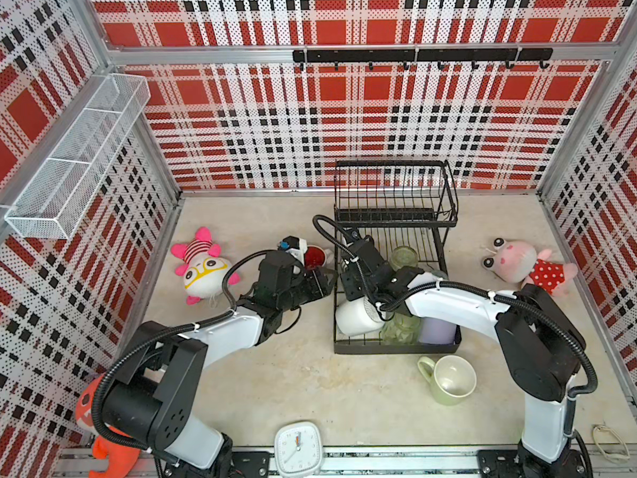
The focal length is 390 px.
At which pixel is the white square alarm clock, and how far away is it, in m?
(297, 446), 0.754 m
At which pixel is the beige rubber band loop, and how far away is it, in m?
(623, 457), 0.739 m
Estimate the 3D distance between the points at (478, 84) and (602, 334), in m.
0.705
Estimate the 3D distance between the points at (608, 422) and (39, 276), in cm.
117.1
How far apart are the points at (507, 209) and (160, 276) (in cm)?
102.5
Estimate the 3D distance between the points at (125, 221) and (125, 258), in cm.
9.4
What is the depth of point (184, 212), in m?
1.210
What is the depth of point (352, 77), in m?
0.987
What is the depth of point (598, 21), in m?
0.873
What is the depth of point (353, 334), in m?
0.901
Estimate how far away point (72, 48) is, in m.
0.827
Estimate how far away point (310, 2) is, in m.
0.839
